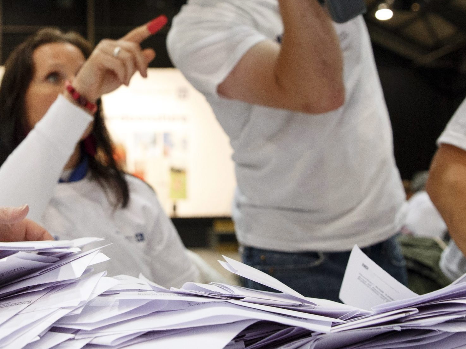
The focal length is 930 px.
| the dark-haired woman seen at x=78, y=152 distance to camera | 2.22 metres. |
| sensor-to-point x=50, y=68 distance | 2.24 metres. |
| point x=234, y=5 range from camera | 1.88 metres. |
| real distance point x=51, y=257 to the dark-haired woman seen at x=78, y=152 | 1.29 metres. |
